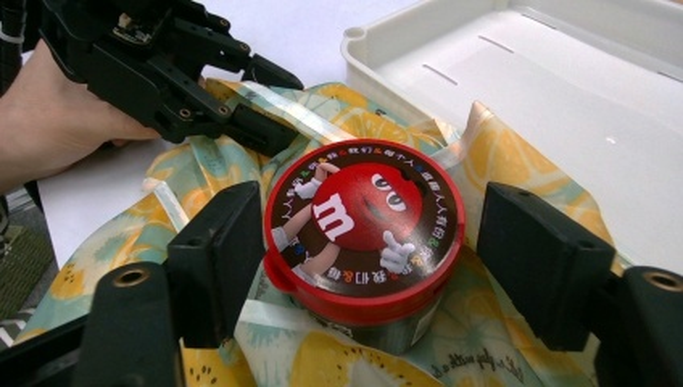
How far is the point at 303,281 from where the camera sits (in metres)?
0.100

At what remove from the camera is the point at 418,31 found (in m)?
0.277

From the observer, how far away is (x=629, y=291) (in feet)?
0.200

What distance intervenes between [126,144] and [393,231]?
0.224 meters

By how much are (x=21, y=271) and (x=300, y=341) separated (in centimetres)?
113.5

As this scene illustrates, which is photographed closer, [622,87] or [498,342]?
[498,342]

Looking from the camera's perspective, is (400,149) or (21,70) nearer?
(400,149)

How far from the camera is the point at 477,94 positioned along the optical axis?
25.0 centimetres

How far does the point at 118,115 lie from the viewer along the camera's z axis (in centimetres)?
19.5

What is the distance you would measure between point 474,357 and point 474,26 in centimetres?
27.2

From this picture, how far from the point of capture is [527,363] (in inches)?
5.45

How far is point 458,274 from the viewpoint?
161 mm

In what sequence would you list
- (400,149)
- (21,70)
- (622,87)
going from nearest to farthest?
(400,149) < (21,70) < (622,87)

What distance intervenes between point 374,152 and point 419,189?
0.073 ft

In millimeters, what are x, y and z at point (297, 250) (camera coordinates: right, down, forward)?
(-13, 17, 104)

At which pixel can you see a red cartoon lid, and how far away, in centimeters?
(364, 212), 10.9 centimeters

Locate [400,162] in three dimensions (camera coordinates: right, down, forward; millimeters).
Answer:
(21, -11, 122)

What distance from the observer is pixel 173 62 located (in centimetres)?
22.1
